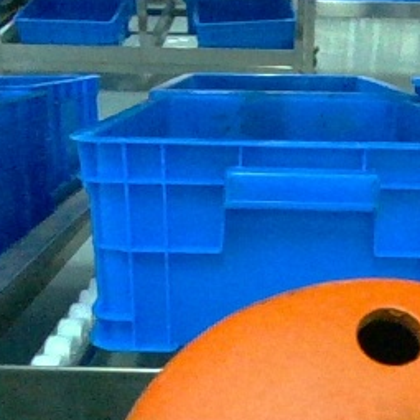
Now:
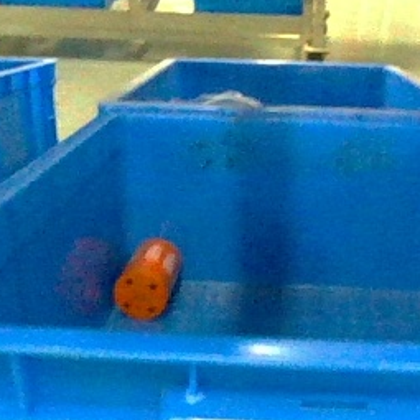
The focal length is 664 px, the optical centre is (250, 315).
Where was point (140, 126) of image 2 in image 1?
[179, 102]
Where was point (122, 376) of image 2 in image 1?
[208, 158]
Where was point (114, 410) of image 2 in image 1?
[204, 176]
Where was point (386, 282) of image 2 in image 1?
hidden
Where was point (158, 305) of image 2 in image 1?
hidden
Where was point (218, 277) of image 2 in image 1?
hidden
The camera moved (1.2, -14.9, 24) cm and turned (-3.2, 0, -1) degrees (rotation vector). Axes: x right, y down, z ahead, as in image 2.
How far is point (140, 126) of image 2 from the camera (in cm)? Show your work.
Match in image 1: (179, 102)
Lens distortion: small
Without the rotation = (179, 102) rotated by (3.2, 0, 1) degrees = (182, 59)
Disparity in y = 59 - 126 = -67 px
Pixels from centre = 59 - 315 = -256 px
Depth = (focal length × move down - pixels from centre × move ahead) / disparity = (664 × (-14.9) - (-256) × 24) / (-67) = (-9893.6 - (-6144)) / (-67) = -3749.6 / (-67) = 56.0 cm
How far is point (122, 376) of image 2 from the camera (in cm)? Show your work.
Match in image 1: (208, 158)
Lens distortion: small
Without the rotation = (208, 158) rotated by (3.2, 0, 1) degrees = (210, 118)
Disparity in y = 118 - 376 = -258 px
Pixels from centre = 118 - 315 = -197 px
Depth = (focal length × move down - pixels from centre × move ahead) / disparity = (664 × (-14.9) - (-197) × 24) / (-258) = (-9893.6 - (-4728)) / (-258) = -5165.6 / (-258) = 20.0 cm
